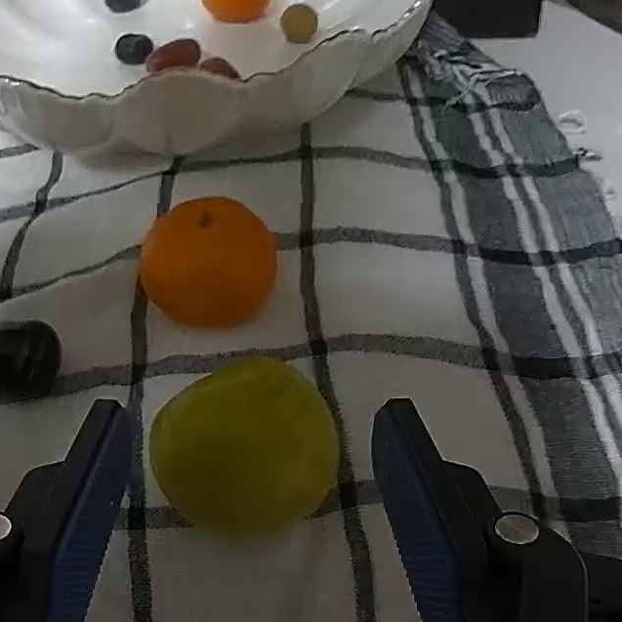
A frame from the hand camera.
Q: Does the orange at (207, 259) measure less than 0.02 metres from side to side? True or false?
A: false
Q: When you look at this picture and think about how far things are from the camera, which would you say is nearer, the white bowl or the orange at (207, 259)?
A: the orange
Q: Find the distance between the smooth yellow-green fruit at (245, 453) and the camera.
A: 0.135 metres
